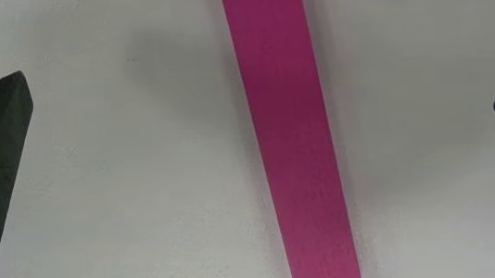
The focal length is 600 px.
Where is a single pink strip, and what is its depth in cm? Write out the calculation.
Location: (276, 71)
Endpoints: (243, 84), (317, 66)
Span in pixels = sqrt((317 - 243)**2 + (84 - 66)**2) = 76 px
Real span ~ 1.8 cm
Distance from the camera = focal length * real span / span in pixels = 600 * 1.8 / 76 = 14.2 cm
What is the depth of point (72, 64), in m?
0.15
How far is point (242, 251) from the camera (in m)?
0.16
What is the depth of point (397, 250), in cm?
16.3
